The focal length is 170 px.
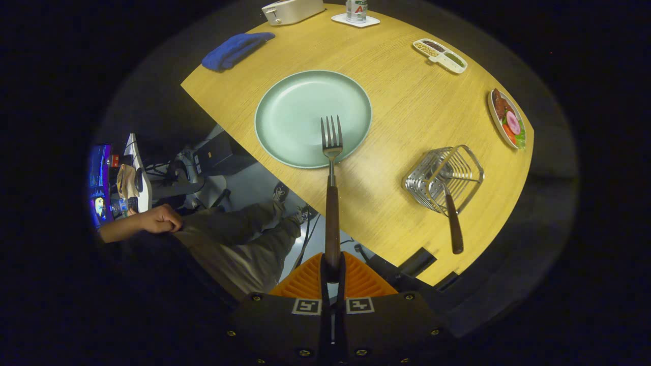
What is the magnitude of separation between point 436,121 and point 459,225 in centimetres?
24.6

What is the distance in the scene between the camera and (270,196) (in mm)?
1131

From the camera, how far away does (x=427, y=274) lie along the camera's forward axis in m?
0.283

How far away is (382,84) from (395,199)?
0.885 feet

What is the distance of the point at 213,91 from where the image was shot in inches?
11.12

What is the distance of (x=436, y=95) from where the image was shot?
0.257 m

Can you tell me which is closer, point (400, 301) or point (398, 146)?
point (400, 301)

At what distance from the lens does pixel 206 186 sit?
1.189 meters

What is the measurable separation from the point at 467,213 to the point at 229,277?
522 millimetres

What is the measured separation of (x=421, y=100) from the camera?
0.263 m

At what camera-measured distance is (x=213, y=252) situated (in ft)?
0.909

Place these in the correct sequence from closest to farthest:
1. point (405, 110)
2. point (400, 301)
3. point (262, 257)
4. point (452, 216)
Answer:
point (400, 301), point (452, 216), point (405, 110), point (262, 257)

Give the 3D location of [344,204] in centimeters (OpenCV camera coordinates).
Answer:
(2.6, 3.0, 29.3)

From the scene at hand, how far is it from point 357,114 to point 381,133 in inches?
2.32

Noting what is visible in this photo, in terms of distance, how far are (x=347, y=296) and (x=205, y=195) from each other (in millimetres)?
1592

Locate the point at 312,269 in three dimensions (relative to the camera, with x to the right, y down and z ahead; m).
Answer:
(-0.013, 0.067, 0.110)

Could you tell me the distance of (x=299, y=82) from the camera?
0.258 meters

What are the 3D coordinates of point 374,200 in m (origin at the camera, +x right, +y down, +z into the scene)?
(0.078, 0.022, 0.288)

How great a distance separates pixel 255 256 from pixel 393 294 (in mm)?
410

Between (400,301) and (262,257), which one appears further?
(262,257)

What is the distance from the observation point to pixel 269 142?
0.902 ft

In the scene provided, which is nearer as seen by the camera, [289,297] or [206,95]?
[289,297]

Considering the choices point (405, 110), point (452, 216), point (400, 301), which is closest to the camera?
point (400, 301)
